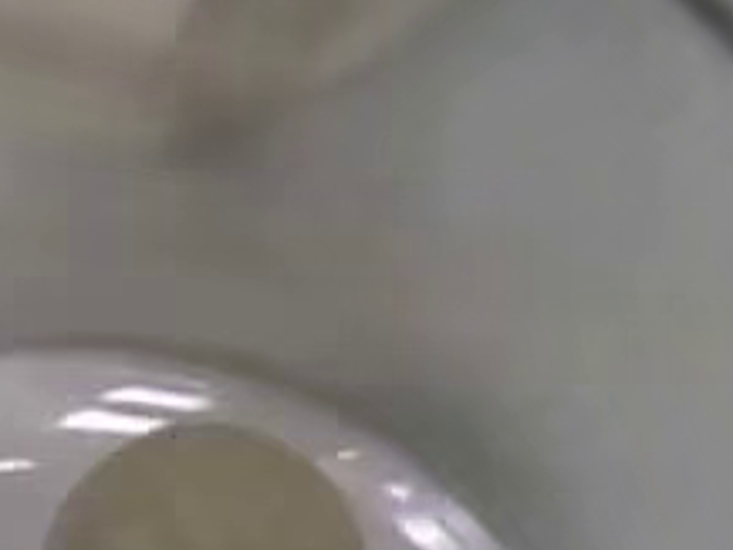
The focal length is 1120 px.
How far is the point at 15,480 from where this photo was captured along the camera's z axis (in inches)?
13.27

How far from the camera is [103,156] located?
378 mm

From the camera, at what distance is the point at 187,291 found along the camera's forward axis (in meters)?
0.380

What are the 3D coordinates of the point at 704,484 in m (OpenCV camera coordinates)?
(0.114, 0.073, 0.402)

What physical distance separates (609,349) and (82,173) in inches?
7.50

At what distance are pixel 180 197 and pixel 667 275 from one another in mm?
172

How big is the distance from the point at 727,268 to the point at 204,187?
18.7 cm

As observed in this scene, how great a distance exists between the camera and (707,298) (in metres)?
0.415

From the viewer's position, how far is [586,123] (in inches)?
16.32

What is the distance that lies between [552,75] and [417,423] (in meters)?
0.131

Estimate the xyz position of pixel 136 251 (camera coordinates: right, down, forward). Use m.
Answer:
(-0.079, -0.008, 0.378)

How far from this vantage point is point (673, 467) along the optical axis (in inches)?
15.76

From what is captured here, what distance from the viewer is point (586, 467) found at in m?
0.393

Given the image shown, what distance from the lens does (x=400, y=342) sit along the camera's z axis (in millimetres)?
389

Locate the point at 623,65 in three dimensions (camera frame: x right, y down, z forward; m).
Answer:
(0.088, -0.073, 0.423)

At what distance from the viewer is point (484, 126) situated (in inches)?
15.94
